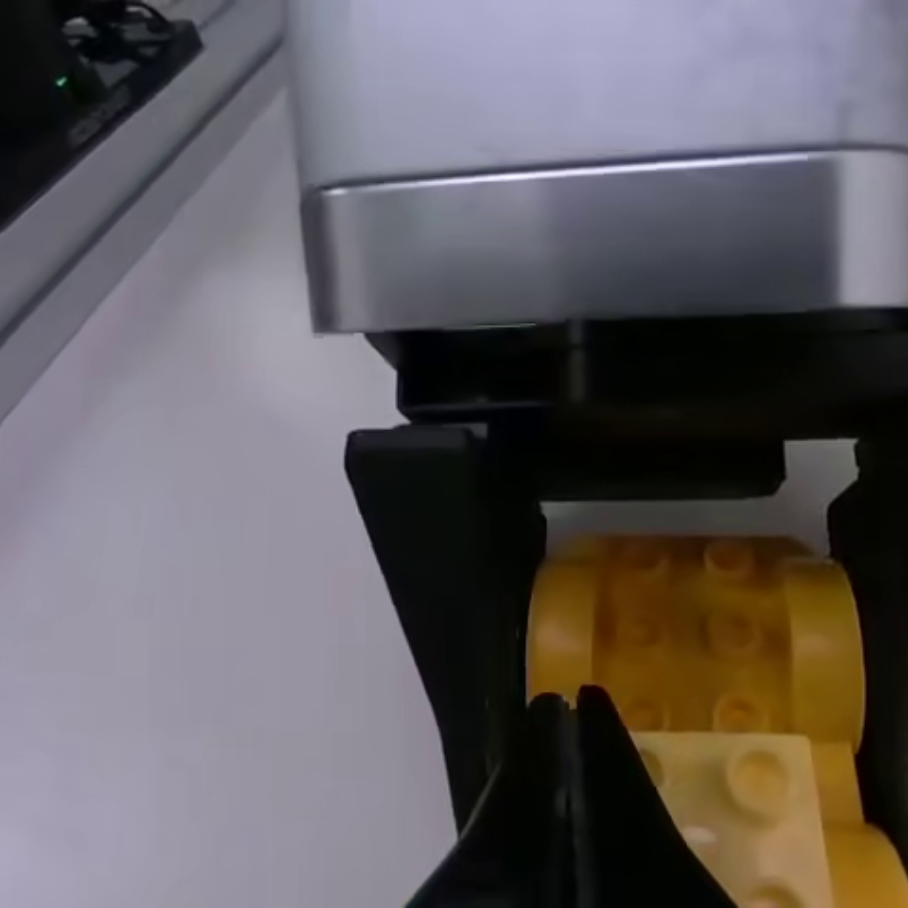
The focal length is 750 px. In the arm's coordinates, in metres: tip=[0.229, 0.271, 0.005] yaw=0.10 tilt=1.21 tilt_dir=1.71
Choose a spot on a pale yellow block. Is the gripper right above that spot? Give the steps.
Pale yellow block: at (746, 804)
Spot straight below the gripper: (601, 843)
Gap right in the image ~ 0.020 m
Gap up in the image ~ -0.007 m (as if seen from straight overhead; perspective puts the point's pixel above the landing spot)
Image right, in the arm's axes = (cos(yaw), sin(yaw)) = (cos(0.10), sin(0.10)) = (0.995, 0.100)
Image up, in the arm's axes = (-sin(yaw), cos(yaw)) = (-0.100, 0.995)
Move = gap right * image right + gap up * image up = 0.020 * (0.995, 0.100) + (-0.007) * (-0.100, 0.995) = (0.021, -0.005) m
Goal = tip + move = (0.229, 0.271) + (0.021, -0.005) = (0.250, 0.266) m
Length of the move = sqrt(0.021**2 + (-0.005)**2) = 0.022 m
Lined up (within 0.02 m)? 0.022 >= 0.02, so no
